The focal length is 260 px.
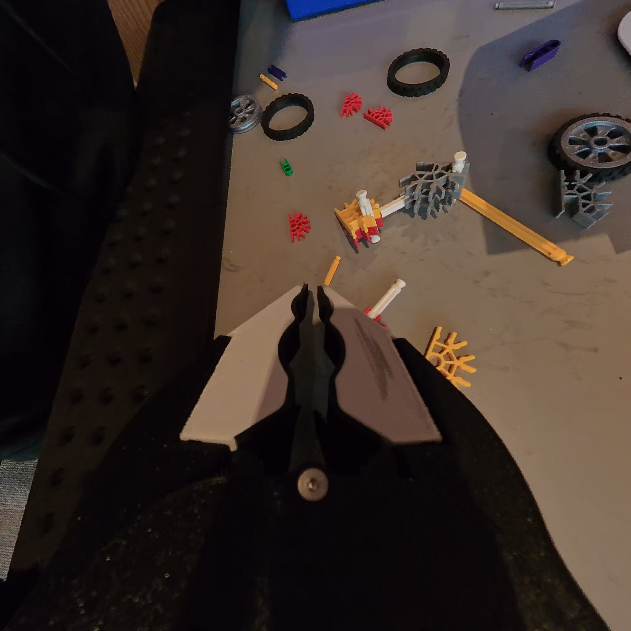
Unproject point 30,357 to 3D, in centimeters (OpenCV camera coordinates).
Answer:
(-18.9, 2.8, 17.5)

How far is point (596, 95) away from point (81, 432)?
37.7 cm

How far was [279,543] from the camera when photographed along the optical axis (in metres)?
0.044

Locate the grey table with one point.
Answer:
(512, 444)

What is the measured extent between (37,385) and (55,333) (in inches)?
1.54

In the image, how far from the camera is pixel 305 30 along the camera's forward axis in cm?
25.7

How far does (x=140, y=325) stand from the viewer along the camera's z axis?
164 mm

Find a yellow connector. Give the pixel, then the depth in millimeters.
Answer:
(450,358), 138 millimeters

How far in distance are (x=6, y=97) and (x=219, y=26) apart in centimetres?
20.6

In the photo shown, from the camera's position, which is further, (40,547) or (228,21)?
(228,21)

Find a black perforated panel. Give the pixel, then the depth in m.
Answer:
(136,273), 0.178 m

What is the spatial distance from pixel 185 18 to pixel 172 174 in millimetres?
203

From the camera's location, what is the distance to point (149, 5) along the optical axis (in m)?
0.479

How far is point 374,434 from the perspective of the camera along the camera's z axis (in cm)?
6.5

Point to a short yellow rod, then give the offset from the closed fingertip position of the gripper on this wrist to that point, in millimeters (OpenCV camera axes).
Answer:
(332, 271), offset (10, -13, 15)

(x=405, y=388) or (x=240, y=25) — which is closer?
(x=405, y=388)

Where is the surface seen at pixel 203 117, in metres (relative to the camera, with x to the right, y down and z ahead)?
(-0.091, -0.161, 0.215)

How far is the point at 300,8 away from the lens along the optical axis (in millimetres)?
252

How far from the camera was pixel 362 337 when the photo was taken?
96 mm

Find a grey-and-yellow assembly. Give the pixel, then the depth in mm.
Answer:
(430, 193), 148 mm

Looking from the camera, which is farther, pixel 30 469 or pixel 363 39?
pixel 30 469

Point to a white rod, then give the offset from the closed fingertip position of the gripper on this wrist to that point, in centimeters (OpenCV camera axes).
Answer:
(385, 298), offset (4.0, 0.5, 0.0)

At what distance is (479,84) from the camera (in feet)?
0.633
